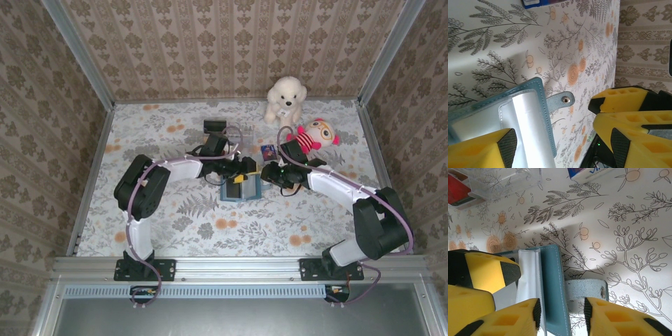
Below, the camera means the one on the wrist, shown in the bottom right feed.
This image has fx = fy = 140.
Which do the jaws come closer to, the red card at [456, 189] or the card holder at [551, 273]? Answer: The card holder
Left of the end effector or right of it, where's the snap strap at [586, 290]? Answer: Right
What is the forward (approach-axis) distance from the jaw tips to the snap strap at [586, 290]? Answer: 1.6 inches
